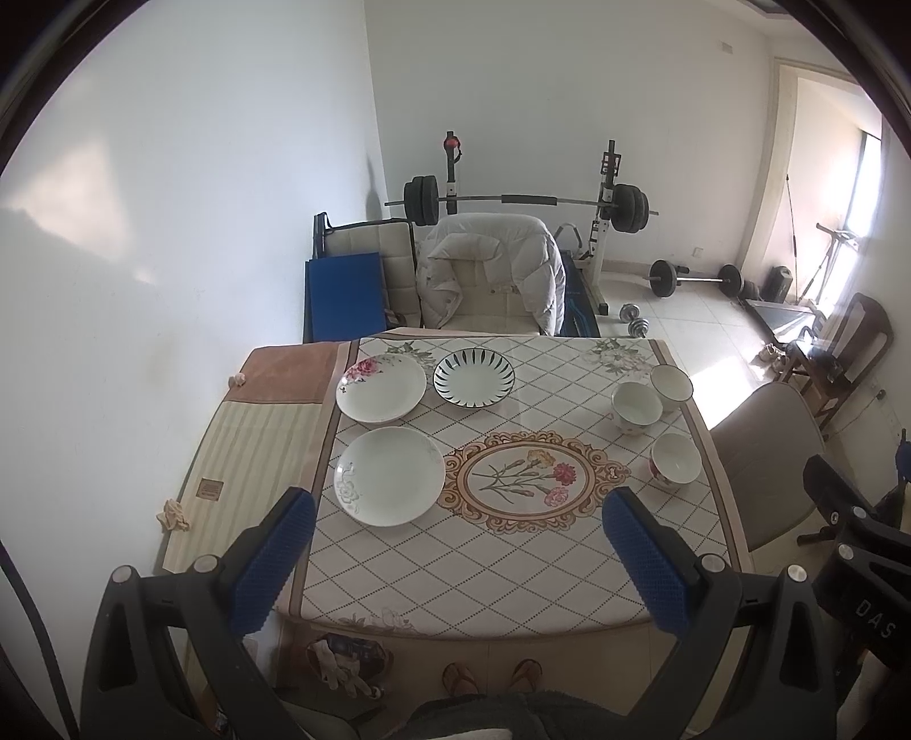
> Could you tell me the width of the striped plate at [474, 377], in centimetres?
19 cm.
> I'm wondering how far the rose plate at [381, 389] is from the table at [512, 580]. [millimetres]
501 mm.
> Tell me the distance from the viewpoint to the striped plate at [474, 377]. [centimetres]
80 cm.
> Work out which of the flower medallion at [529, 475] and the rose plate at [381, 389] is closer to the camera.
The flower medallion.
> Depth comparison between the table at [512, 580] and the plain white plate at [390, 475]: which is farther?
The plain white plate.
